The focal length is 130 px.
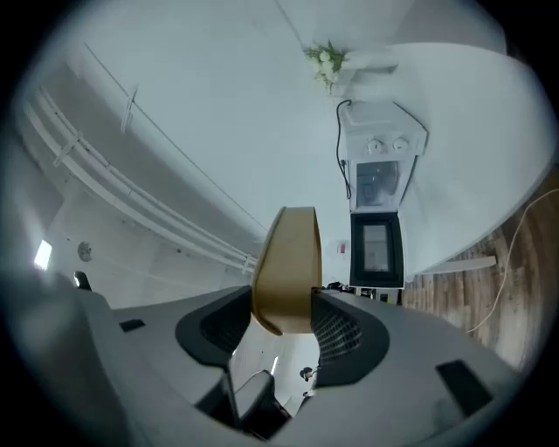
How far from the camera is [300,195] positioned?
4.123 ft

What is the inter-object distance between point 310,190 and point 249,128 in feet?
2.333

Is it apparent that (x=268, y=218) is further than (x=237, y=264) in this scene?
No

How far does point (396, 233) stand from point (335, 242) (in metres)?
1.551

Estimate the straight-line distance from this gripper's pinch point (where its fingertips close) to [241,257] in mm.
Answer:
2808

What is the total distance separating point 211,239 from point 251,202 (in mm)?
1103

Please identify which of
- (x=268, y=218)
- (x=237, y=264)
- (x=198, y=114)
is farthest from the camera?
(x=237, y=264)

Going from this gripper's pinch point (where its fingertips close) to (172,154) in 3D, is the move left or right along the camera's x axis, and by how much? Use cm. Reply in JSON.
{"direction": "left", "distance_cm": 110.4}

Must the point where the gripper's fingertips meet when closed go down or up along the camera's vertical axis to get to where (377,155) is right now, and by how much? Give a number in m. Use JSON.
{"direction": "up", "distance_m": 0.284}

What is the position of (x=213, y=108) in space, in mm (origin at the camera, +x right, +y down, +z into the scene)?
(-423, -732, 638)

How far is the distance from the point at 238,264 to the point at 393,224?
271.8 centimetres

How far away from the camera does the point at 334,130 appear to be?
0.638 m

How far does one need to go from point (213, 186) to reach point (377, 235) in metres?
1.608

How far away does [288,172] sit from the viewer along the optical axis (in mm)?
1031

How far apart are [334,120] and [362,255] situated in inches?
28.46

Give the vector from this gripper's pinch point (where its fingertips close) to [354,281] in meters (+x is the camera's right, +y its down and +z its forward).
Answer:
(0.350, 0.218, 0.422)

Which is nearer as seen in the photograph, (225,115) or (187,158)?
(225,115)

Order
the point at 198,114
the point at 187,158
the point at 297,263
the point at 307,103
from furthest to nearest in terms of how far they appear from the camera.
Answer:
the point at 187,158 > the point at 198,114 > the point at 307,103 > the point at 297,263

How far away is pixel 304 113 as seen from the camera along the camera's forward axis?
60.1 cm

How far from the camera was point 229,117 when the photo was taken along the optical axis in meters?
0.691

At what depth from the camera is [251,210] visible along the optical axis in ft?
5.743

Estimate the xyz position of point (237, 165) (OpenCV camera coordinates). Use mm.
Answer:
(-369, -500, 1073)

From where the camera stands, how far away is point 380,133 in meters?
0.304

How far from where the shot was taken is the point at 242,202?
1607 millimetres

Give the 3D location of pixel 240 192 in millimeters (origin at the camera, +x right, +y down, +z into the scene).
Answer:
(-435, -338, 1432)

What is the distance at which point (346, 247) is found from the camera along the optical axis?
191.3cm

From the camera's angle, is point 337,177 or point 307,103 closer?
point 307,103
